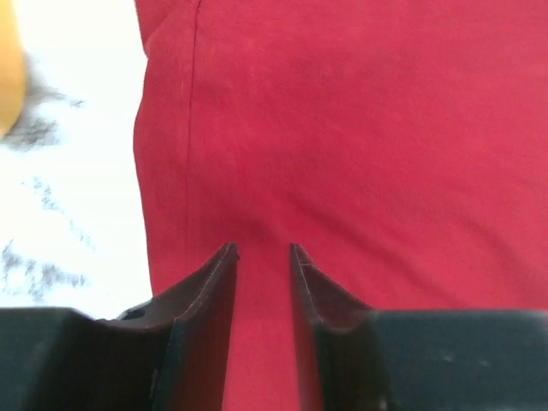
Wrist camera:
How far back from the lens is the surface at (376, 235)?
18.6 cm.
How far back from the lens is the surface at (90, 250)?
17.3 cm.
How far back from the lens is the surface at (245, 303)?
18.7 cm.
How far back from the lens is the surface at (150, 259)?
17.7 cm.
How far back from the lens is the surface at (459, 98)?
17.1 cm.
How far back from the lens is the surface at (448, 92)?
16.9 cm.
